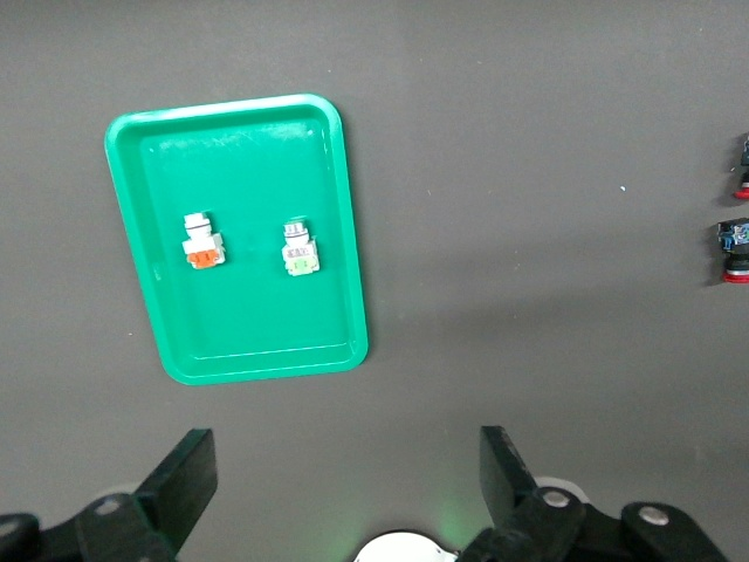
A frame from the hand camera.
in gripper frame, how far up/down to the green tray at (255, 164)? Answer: Up by 172 millimeters.
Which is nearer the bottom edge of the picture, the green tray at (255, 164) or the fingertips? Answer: The fingertips.
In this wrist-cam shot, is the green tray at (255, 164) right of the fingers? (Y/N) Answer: N.
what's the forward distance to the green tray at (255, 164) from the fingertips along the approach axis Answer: Around 384 millimeters.
